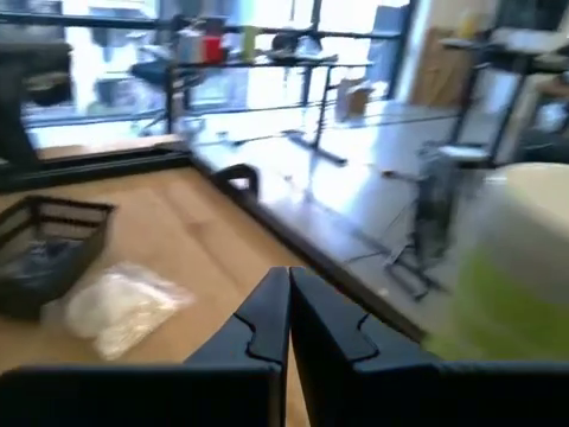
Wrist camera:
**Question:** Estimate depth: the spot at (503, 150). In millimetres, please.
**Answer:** Roughly 3088 millimetres.

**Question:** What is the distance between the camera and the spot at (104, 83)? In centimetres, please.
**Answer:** Roughly 316.6 centimetres.

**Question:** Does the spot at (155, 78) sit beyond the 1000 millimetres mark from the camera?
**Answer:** Yes.

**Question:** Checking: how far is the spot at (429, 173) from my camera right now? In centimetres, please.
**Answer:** Roughly 180.2 centimetres.

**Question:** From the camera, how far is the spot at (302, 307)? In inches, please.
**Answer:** Roughly 3.3 inches.

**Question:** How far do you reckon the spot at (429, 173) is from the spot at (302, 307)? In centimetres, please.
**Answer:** Roughly 184.9 centimetres.

